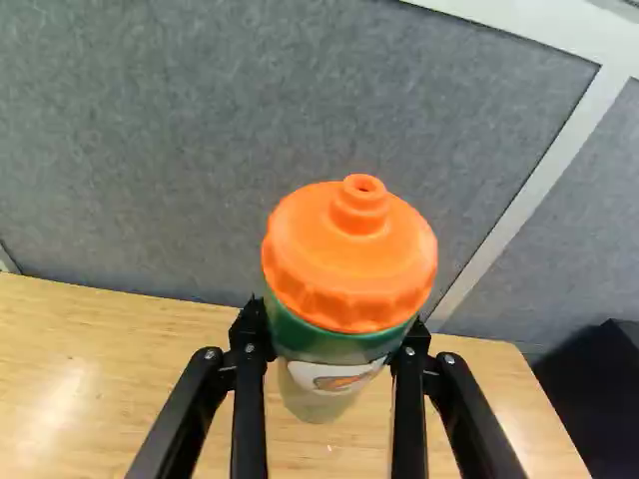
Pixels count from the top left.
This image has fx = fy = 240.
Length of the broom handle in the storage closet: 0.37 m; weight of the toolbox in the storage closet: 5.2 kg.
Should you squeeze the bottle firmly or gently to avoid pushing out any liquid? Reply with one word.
Gently
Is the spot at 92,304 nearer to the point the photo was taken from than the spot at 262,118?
no
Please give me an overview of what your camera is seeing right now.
My black gripper fingers are around a squeeze bottle with an orange lid, above a light wooden tabletop. Behind the table are grey, fabric-like panels with a pale frame. A black object is partly visible at the right edge.
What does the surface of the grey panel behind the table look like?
Speckled, like felt or fabric
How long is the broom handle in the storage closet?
The broom handle in the storage closet is 0.37 m long.
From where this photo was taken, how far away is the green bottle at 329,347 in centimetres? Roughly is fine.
9 cm
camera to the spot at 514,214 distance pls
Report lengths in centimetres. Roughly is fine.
35 cm
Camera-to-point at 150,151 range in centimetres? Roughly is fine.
31 cm
